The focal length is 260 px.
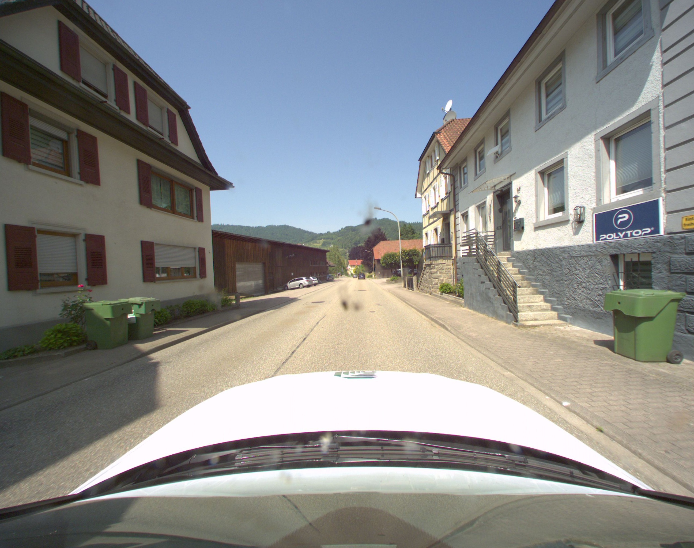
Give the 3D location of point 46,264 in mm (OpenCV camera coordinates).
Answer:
(-7955, -200, 6766)

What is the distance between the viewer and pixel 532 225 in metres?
7.65

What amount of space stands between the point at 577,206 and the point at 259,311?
1185 centimetres

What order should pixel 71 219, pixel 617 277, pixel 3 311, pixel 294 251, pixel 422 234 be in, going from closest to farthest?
pixel 617 277
pixel 3 311
pixel 71 219
pixel 422 234
pixel 294 251

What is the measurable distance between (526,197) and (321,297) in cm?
1331

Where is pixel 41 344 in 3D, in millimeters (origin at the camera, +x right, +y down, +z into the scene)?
(-6859, 1570, 5741)

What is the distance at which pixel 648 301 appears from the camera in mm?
3831

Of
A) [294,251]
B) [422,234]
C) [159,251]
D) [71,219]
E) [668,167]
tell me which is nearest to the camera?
[668,167]

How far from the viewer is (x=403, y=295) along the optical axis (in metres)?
16.3

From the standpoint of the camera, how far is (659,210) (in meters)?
4.36

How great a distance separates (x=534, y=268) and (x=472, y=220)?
488cm

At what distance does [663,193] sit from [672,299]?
1776mm

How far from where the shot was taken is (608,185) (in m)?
5.40

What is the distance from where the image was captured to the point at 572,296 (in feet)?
20.5

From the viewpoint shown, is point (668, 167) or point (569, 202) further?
point (569, 202)

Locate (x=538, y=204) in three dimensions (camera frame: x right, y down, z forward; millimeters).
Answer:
(5307, -1917, 7369)

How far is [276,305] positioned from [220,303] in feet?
11.5

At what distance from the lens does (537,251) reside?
7.38 m

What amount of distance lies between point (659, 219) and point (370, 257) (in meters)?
71.5

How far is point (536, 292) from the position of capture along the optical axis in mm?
7273

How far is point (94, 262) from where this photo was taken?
7725mm

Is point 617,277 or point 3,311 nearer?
point 617,277
